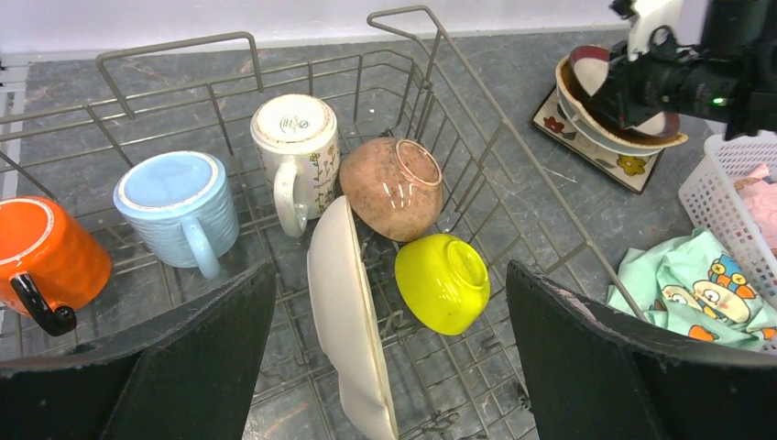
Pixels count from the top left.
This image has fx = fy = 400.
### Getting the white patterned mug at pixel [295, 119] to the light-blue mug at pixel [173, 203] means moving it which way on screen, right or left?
left

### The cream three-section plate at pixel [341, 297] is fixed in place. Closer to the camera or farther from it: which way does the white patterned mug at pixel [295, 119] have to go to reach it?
closer

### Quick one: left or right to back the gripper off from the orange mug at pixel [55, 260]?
right

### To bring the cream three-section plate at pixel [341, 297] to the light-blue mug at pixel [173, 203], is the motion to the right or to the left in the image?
left

